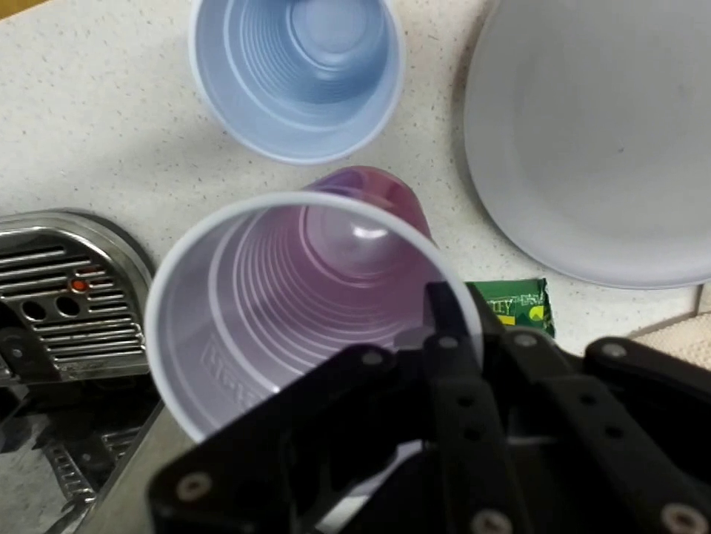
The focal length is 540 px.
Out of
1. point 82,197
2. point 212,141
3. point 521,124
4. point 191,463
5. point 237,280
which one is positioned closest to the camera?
point 191,463

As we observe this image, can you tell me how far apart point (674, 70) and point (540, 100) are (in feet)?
0.253

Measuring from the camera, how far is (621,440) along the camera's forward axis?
0.286ft

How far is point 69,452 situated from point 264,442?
17.20 inches

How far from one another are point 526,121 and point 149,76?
0.250 metres

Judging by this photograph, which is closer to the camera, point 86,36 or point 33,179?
point 86,36

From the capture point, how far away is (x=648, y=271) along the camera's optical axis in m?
0.389

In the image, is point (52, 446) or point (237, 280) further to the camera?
point (52, 446)

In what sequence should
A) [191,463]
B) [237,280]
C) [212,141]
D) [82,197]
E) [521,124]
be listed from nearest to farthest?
[191,463], [237,280], [521,124], [212,141], [82,197]

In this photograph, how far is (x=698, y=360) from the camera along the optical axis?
41.0cm

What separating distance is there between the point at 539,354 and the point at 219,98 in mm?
180

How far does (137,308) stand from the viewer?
420 mm

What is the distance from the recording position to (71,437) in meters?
0.458

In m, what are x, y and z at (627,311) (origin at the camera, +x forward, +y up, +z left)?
(0.413, -0.034, -0.207)

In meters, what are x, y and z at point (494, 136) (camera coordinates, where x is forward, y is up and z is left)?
(0.351, 0.084, -0.090)

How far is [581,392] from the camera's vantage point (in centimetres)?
10.0

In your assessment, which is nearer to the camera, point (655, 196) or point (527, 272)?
point (655, 196)

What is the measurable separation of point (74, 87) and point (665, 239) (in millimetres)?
422

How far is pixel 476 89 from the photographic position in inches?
13.27

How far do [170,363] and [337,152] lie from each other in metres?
0.125

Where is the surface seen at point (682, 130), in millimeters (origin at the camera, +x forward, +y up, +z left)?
(340, 86, -205)

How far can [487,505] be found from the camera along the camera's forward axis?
0.072 metres

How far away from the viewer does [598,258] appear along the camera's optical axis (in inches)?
15.29
